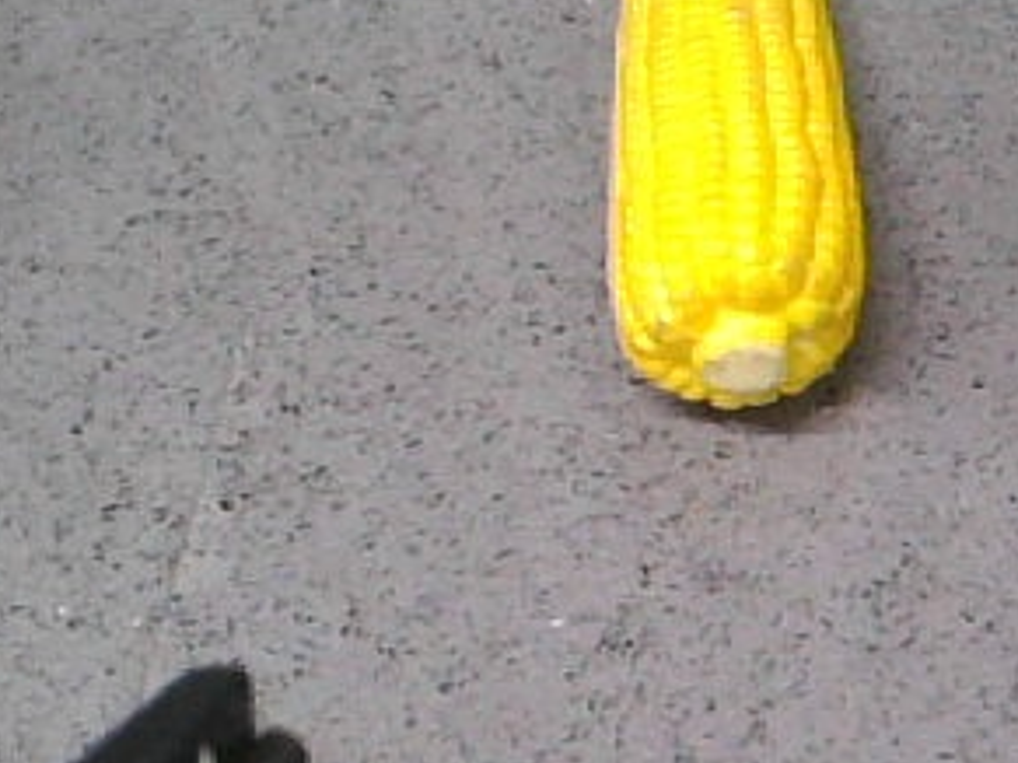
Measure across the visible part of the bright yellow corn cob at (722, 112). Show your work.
True size ≈ 4.8 cm
Opposite edges: (617, 112), (844, 112)
Size in pixels = 844 − 617 = 227 px
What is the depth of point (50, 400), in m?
0.36
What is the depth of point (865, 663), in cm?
31.6
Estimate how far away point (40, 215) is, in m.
0.39
